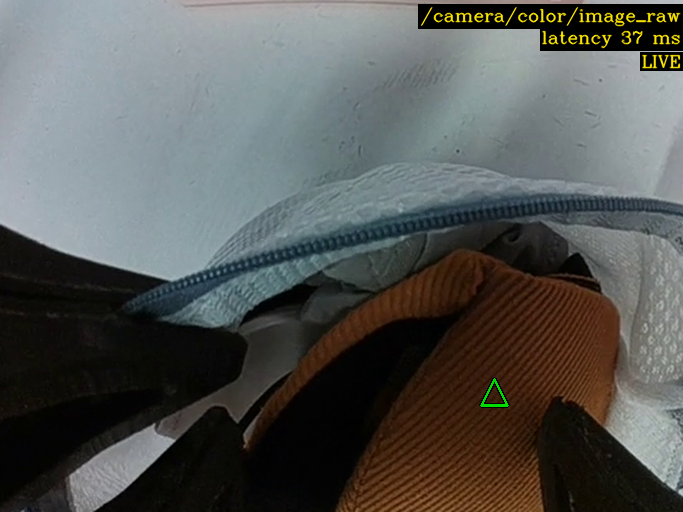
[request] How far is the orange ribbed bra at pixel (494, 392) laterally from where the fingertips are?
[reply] right 0.02 metres
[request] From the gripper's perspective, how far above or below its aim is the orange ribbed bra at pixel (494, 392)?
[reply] up 0.01 metres
